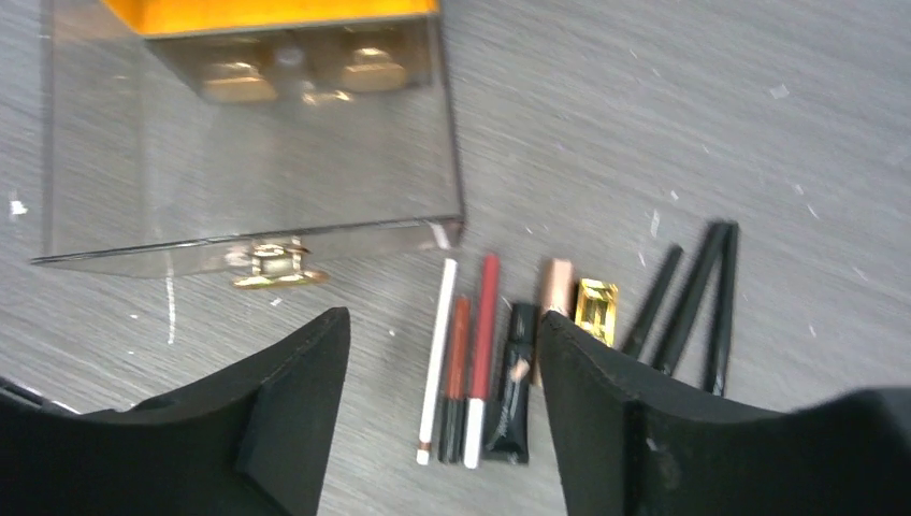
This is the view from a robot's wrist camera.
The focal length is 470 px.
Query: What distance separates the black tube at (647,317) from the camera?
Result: 299 mm
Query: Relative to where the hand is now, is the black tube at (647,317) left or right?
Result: right
